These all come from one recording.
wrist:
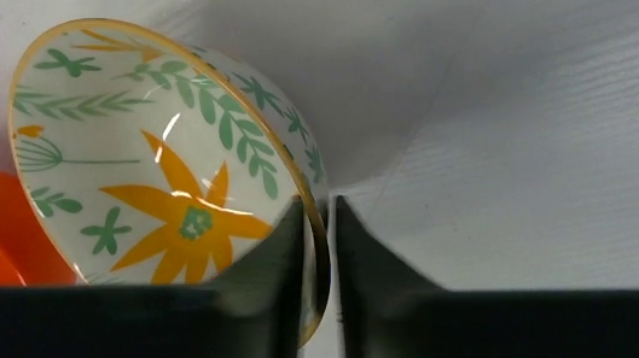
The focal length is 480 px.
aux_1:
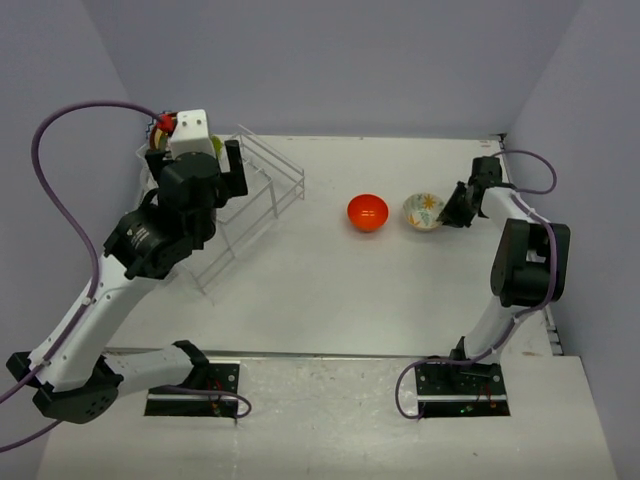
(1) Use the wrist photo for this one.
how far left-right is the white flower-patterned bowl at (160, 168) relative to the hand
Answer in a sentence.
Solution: Centering the tool tip on the white flower-patterned bowl at (160, 168) calls for a sideways translation of 2.5 inches to the left.
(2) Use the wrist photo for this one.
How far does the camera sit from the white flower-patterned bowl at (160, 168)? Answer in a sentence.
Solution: Measured from the camera, the white flower-patterned bowl at (160, 168) is 7.3 inches away.
